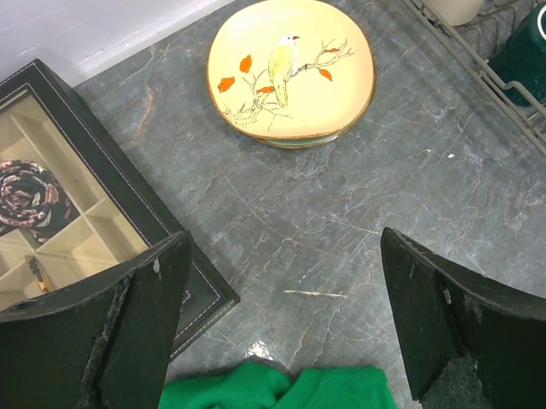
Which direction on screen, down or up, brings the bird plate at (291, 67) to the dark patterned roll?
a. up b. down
b. down

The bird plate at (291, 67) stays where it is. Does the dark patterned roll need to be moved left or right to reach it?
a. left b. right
b. right

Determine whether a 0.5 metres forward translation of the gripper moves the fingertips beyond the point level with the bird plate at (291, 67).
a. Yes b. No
a. Yes

